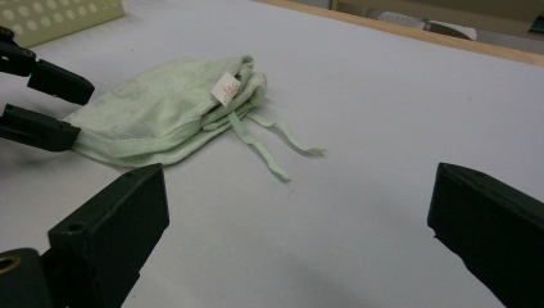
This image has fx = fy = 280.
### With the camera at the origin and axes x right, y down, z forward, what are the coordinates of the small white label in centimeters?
-3.4, -4.8, 20.4

